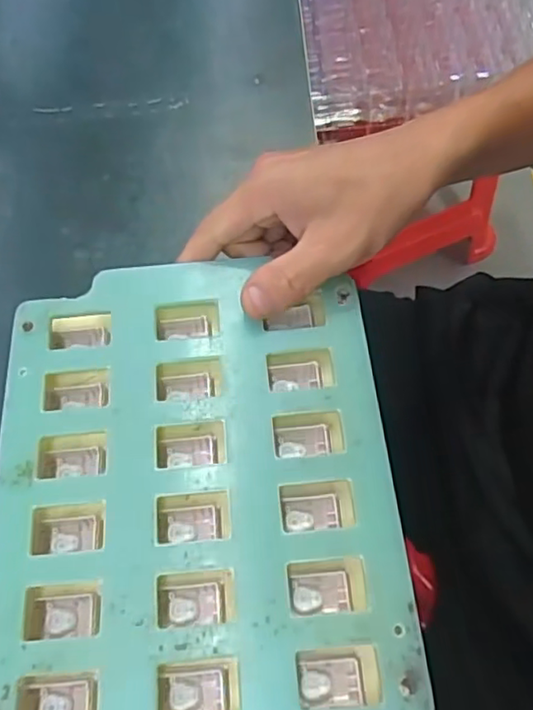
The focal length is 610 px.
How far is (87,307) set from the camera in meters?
0.320

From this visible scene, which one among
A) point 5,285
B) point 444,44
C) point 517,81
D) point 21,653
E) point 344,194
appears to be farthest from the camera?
point 444,44

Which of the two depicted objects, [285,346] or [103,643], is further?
[285,346]

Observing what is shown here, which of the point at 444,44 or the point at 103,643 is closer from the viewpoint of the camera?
the point at 103,643

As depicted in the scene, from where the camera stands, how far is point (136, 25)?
1.569 ft

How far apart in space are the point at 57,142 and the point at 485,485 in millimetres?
391

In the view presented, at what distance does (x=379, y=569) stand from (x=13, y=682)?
0.498 ft

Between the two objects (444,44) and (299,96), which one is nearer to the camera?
(299,96)

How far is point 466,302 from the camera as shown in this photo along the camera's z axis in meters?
0.475

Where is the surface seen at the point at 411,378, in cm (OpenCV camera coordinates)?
(12.8, 1.8, 55.4)

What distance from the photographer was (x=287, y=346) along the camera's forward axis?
309mm

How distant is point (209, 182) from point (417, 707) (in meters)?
0.323

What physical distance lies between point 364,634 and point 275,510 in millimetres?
59

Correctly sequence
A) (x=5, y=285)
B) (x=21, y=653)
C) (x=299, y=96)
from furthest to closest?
1. (x=299, y=96)
2. (x=5, y=285)
3. (x=21, y=653)

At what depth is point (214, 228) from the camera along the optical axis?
1.022 ft

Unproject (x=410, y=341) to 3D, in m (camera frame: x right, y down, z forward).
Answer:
(0.130, -0.015, 0.562)

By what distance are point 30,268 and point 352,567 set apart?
0.275 meters

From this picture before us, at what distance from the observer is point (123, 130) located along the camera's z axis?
44.5 centimetres

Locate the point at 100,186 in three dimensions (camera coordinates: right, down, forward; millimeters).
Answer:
(-120, -123, 426)

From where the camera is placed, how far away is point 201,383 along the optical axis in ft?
1.050

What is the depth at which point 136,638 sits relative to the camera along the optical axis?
0.260 m

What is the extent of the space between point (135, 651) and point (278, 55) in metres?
0.415

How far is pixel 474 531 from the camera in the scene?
0.421 m
